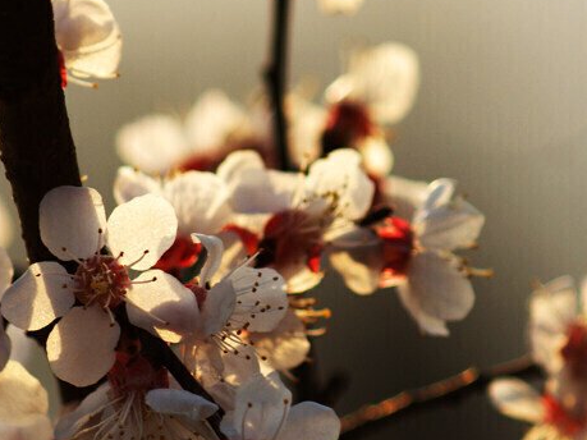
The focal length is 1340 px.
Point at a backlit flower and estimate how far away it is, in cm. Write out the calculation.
Location: (96, 278)
Edges: (53, 371), (138, 196)
Apparent size = sqrt((138 - 53)^2 + (371 - 196)^2) = 195 px
Real size: about 2.4 cm
Distance = focal length * real size / apparent size = 1340 * 2.4 / 195 = 16.5 cm
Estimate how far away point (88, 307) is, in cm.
16.3
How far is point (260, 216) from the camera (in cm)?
19.4
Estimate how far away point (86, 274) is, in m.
0.16
